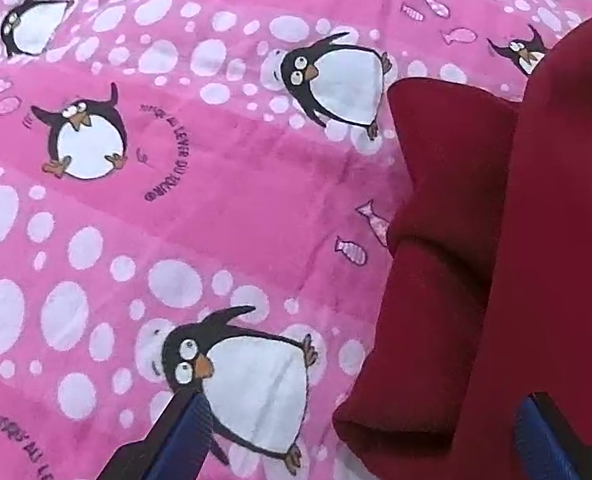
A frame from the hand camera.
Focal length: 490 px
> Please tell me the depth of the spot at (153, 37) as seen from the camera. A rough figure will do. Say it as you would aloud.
Twenty-two centimetres
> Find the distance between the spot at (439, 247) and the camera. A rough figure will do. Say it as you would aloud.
Fifteen centimetres
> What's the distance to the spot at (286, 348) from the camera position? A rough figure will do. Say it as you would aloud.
Sixteen centimetres
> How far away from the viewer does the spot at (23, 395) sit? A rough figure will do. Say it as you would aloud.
Thirteen centimetres
